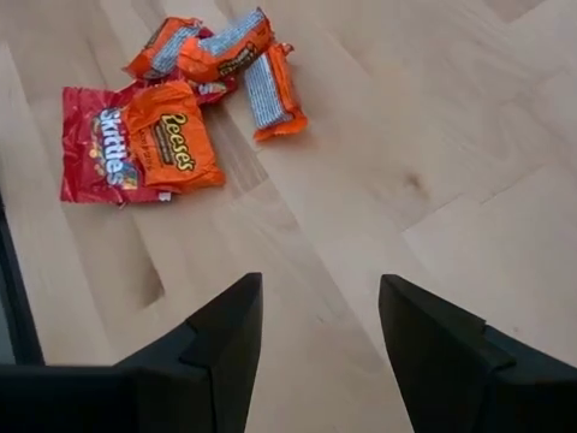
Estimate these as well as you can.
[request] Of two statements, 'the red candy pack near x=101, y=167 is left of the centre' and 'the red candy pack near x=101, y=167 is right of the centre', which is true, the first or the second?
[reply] the first
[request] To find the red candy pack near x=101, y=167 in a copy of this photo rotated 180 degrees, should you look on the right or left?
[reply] right
